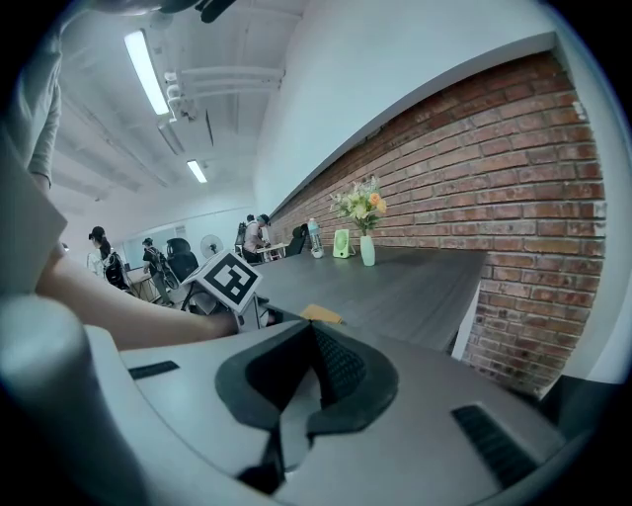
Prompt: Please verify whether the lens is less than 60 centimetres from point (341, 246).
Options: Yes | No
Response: No

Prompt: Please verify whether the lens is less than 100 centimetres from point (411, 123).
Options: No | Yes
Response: Yes

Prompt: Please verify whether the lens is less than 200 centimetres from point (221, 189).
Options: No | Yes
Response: No

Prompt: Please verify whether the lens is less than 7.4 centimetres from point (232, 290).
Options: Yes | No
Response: No

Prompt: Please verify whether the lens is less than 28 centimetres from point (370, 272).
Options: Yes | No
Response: No

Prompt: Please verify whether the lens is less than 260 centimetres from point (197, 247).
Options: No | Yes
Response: No

